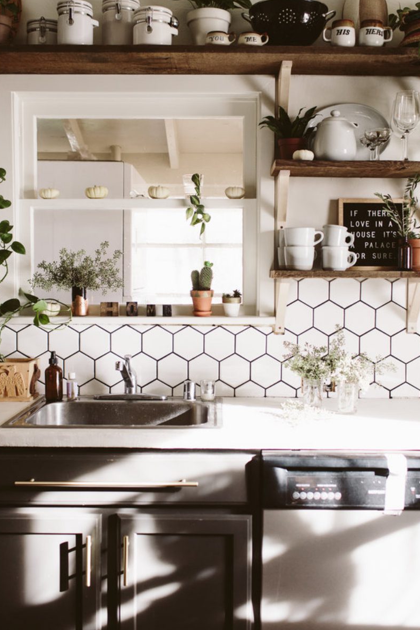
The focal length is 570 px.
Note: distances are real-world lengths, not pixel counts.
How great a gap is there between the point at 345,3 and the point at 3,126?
56.7 inches

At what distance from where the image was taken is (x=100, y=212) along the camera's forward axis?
2385 millimetres

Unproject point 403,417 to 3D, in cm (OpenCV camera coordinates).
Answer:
(69, 36, 202)

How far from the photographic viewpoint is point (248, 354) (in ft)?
7.76

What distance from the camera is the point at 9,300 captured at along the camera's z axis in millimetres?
2250

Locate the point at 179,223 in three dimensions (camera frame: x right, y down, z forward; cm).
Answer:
(-13, -39, 238)

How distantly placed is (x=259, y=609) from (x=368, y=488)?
0.50 m

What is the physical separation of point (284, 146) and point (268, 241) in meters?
0.38

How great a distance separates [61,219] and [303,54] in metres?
1.16

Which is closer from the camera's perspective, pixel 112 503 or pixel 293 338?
pixel 112 503

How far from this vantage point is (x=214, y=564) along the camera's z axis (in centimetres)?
175

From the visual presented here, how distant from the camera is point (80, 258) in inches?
94.1

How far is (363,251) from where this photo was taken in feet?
7.58

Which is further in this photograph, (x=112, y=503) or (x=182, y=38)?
(x=182, y=38)

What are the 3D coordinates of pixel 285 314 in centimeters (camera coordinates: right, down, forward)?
(31, 0, 232)

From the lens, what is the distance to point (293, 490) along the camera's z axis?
1.73 meters

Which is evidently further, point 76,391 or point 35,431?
point 76,391

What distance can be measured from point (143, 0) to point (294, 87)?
0.71 metres

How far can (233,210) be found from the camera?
2.37m

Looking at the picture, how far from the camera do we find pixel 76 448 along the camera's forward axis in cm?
178

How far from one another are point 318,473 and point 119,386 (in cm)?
98
